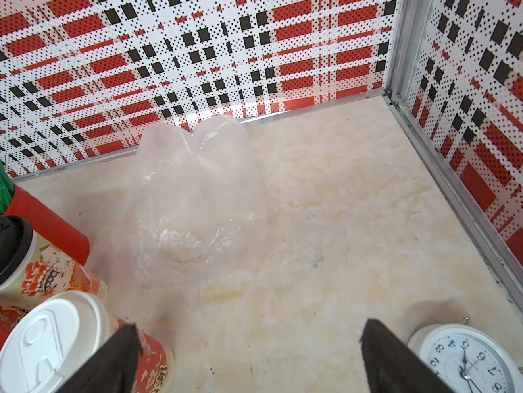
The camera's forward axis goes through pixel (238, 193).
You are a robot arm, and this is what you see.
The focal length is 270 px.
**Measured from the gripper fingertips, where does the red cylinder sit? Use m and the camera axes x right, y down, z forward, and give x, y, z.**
(-0.314, -0.027, 0.287)

